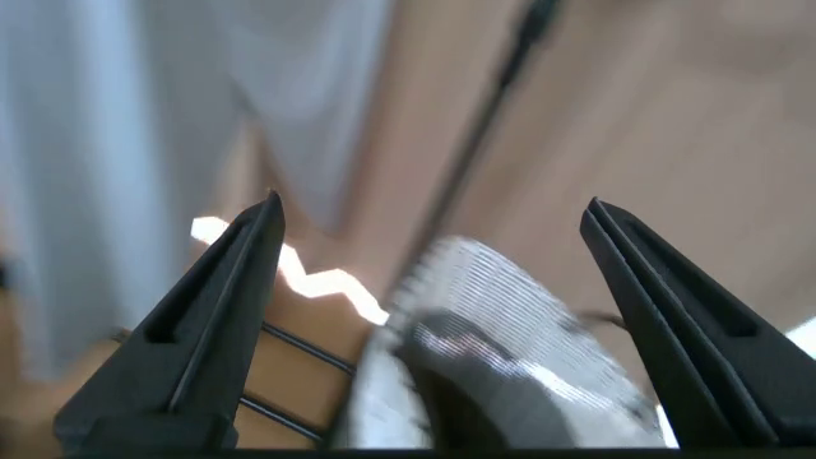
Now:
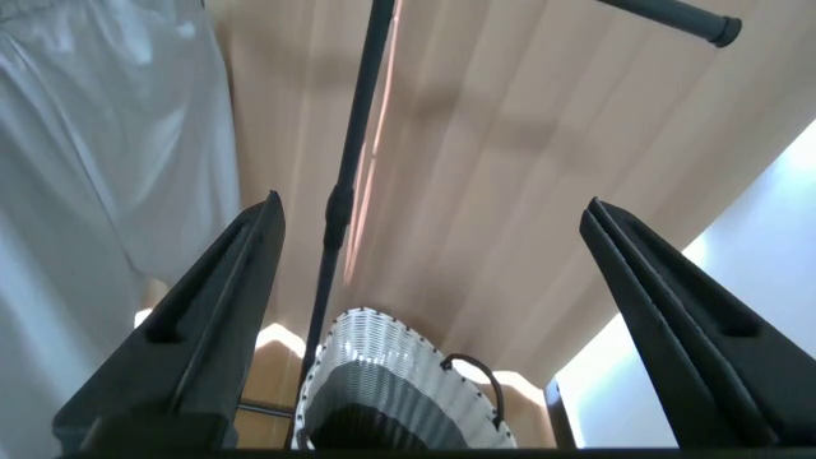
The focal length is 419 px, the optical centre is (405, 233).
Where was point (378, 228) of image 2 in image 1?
[498, 165]
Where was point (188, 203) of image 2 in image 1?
[309, 30]
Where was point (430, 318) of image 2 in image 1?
hidden
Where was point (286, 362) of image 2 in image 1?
[348, 311]
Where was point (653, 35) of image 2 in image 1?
out of view
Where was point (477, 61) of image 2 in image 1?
out of view
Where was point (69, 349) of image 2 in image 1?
[130, 153]
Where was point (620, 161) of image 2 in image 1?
out of view
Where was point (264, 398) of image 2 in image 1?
[318, 342]
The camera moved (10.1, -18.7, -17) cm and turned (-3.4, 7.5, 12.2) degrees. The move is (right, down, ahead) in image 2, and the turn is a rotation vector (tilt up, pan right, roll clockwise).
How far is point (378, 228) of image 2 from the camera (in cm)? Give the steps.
In image 1: (498, 165)
Lens distortion: small
With the camera's turn undone = (498, 165) rotated by (3.4, -7.5, -12.2) degrees = (424, 128)
Disparity in y = 128 - 228 = -100 px
Pixels from centre = 128 - 233 = -105 px
Depth = (focal length * move down - pixels from centre * move ahead) / disparity = (419 * (-18.7) - (-105) * (-17)) / (-100) = (-7835.3 - 1785) / (-100) = -9620.3 / (-100) = 96.2 cm
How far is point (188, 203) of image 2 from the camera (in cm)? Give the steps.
In image 1: (309, 30)
Lens distortion: small
With the camera's turn undone = (309, 30) rotated by (3.4, -7.5, -12.2) degrees = (198, 21)
Disparity in y = 21 - 203 = -182 px
Pixels from centre = 21 - 233 = -212 px
Depth = (focal length * move down - pixels from centre * move ahead) / disparity = (419 * (-18.7) - (-212) * (-17)) / (-182) = (-7835.3 - 3604) / (-182) = -11439.3 / (-182) = 62.9 cm
